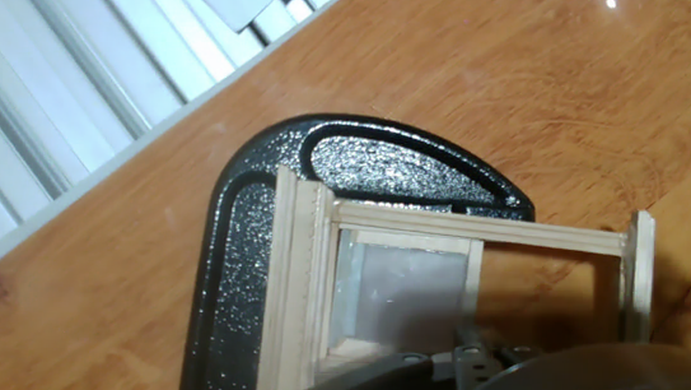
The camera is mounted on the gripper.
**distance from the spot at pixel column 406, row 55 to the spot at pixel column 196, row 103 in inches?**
Approx. 3.9 inches.

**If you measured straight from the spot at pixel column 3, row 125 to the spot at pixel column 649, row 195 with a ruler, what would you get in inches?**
Approx. 11.7 inches.

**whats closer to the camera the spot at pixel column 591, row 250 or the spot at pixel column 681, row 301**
The spot at pixel column 591, row 250.

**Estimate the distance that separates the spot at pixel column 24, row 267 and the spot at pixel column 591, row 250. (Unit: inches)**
Approx. 9.5 inches.

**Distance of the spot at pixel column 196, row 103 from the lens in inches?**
Approx. 10.6 inches.

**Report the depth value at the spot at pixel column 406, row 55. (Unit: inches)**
Approx. 10.6 inches.

